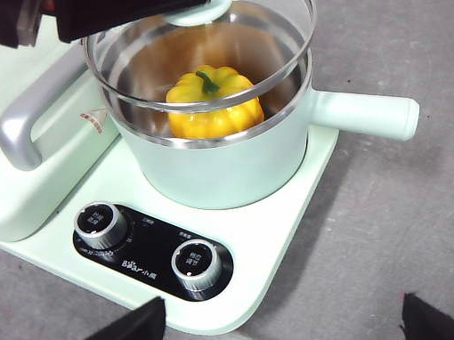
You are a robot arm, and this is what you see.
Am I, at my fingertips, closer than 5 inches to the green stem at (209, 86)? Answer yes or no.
No
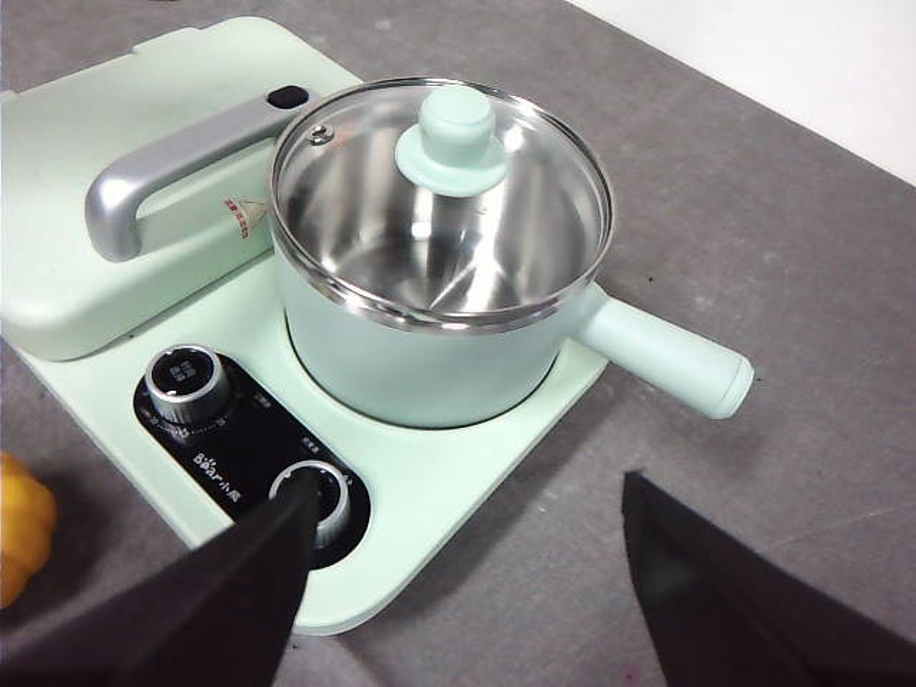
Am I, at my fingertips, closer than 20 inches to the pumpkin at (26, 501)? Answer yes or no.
Yes
